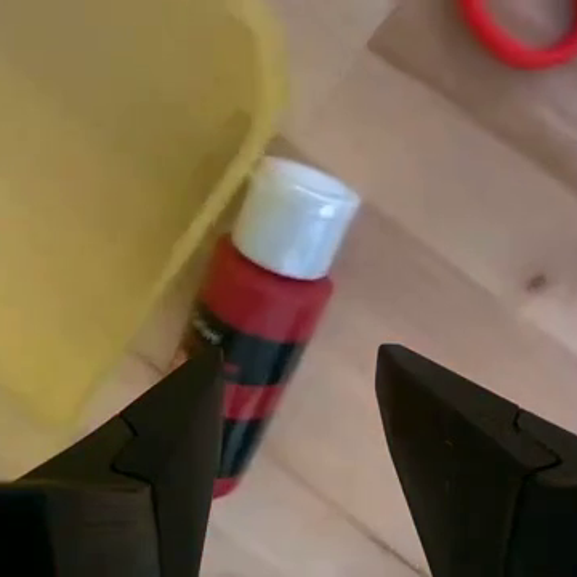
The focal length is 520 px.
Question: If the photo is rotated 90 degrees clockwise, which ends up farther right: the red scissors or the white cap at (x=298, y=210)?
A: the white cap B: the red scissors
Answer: B

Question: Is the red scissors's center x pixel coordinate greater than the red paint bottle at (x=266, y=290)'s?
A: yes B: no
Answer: A

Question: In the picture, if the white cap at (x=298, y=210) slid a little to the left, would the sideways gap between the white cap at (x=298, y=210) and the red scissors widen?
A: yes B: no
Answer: A

